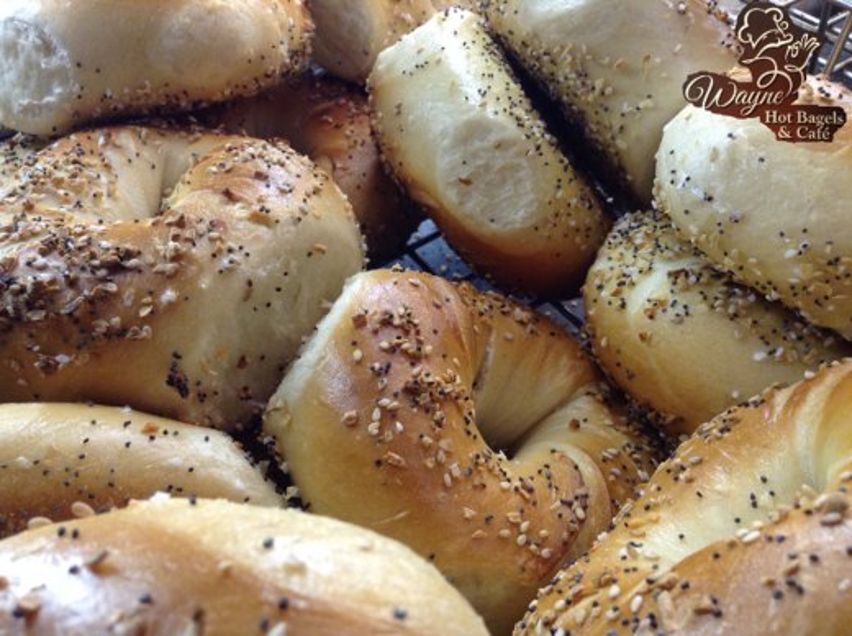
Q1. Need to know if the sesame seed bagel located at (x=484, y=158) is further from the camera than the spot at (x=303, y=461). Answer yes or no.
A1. Yes.

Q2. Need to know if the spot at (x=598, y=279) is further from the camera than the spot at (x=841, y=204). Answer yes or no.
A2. Yes.

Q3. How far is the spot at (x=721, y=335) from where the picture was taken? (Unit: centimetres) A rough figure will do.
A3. Approximately 29 centimeters.

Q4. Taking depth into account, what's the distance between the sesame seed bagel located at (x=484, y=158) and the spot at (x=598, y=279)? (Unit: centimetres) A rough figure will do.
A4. Approximately 6 centimeters.

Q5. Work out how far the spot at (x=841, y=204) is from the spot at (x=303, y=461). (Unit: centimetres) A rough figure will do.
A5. Approximately 17 centimeters.

